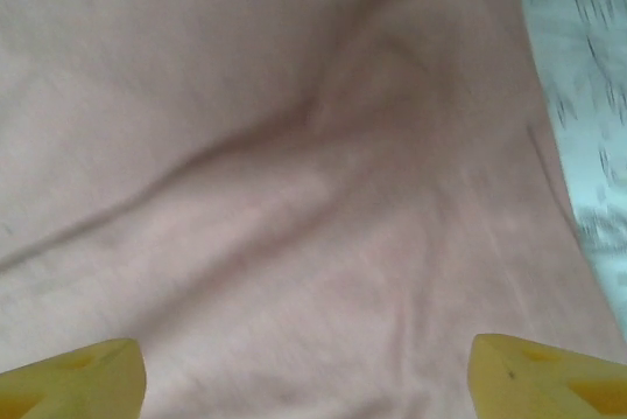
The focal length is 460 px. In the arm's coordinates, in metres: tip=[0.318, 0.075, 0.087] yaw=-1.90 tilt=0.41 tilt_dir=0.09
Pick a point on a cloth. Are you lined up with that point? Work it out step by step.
Cloth: pixel (167, 167)
Going straight down, the gripper lands at: (340, 266)
Error right in the image ~ -0.065 m
Error up in the image ~ 0.037 m
Image right, in the arm's axes = (cos(yaw), sin(yaw)) = (cos(-1.90), sin(-1.90)) = (-0.323, -0.946)
Image up, in the arm's axes = (-sin(yaw), cos(yaw)) = (0.946, -0.323)
Move = error right * image right + error up * image up = -0.065 * (-0.323, -0.946) + 0.037 * (0.946, -0.323) = (0.056, 0.050) m
Target = tip + move = (0.318, 0.075) + (0.056, 0.050) = (0.374, 0.125) m
Distance to move = sqrt(0.056**2 + 0.050**2) = 0.075 m
Lined up (within 0.02 m)? 0.075 >= 0.02, so no
